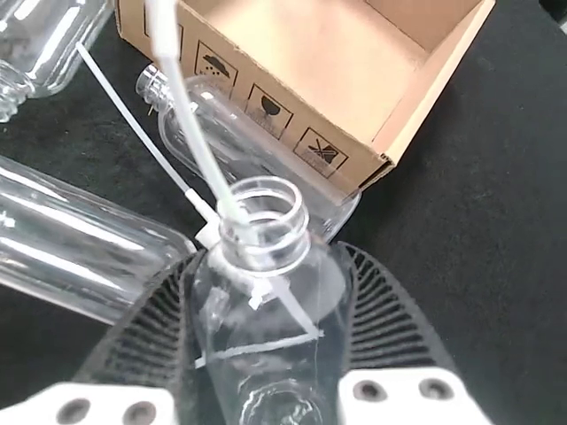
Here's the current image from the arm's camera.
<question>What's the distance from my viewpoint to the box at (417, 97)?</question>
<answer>About 198 millimeters.</answer>
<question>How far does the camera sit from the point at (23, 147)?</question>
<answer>About 183 millimeters.</answer>
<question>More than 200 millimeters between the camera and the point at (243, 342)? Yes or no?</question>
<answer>No.</answer>
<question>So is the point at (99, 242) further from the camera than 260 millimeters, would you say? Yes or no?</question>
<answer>No.</answer>
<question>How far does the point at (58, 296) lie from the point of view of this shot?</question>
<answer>About 162 millimeters.</answer>
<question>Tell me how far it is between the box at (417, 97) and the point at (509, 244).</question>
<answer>About 113 millimeters.</answer>
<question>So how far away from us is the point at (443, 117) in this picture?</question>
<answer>About 268 millimeters.</answer>
